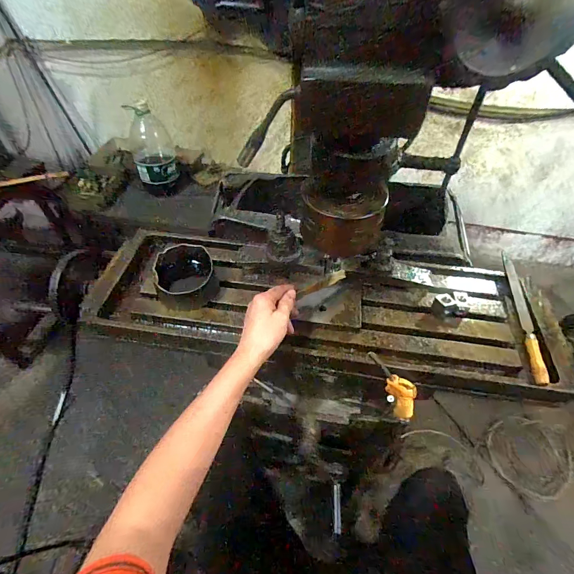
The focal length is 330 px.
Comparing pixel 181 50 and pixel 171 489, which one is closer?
pixel 171 489

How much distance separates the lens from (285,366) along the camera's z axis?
64.3cm

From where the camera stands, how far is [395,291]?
59.8cm

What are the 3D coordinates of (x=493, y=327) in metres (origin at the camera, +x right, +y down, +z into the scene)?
(0.352, 0.069, 0.559)

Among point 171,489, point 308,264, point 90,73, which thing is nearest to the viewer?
point 171,489

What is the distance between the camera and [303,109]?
52.7 cm

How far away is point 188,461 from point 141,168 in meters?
1.331

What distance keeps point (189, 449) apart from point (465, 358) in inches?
16.85

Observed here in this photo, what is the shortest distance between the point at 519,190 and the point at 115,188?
1.956 metres

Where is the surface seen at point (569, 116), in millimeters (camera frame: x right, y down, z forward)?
(1095, -661, 1272)

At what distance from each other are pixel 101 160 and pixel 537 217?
2.155 m

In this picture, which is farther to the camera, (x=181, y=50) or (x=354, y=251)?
(x=181, y=50)

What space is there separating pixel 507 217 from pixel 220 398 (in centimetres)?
189.6

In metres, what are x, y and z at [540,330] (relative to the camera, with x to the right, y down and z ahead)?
(0.433, 0.075, 0.562)

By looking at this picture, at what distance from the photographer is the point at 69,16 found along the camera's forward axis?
4.851ft

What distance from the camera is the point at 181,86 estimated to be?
5.169 ft

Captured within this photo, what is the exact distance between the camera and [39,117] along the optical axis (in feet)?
5.547

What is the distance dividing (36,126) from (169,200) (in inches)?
36.61

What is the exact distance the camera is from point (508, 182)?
1.589m

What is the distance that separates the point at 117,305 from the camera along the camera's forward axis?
584 millimetres

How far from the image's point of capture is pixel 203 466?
35.4 centimetres

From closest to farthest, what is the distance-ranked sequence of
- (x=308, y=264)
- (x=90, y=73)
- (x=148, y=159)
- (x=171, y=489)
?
(x=171, y=489) < (x=308, y=264) < (x=148, y=159) < (x=90, y=73)

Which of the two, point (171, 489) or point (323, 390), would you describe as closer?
point (171, 489)
